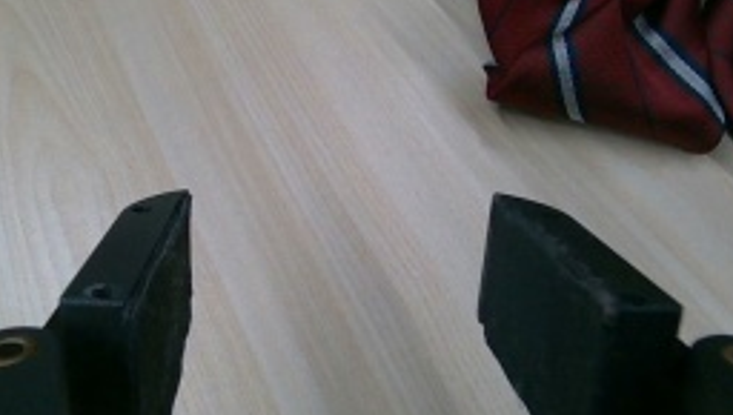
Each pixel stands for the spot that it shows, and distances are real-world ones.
> Please give distance of the point at [488, 187] from the point at [396, 244]. Reply in plain English.
Around 3.4cm.
> What distance is the point at [345, 301] from the camera at? Reply in plain English.
It's about 18.3cm away.
> Let me know whether the point at [488, 187] is farther from the camera than 10cm. (yes/no)
Yes.
> So how far is the point at [259, 238] from the point at [47, 164]? Reply in plain English.
About 8.2cm apart.
> Let me know the depth of the point at [682, 279]. Reply in plain English.
Its depth is about 18.6cm.
